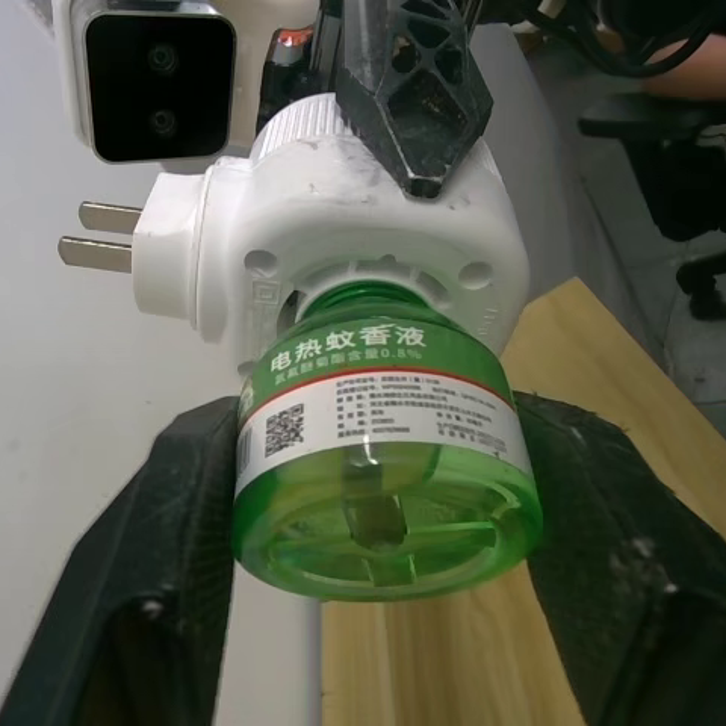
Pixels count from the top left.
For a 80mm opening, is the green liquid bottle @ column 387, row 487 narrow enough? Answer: Yes.
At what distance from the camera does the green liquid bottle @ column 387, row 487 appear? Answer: Roughly 6.8cm.
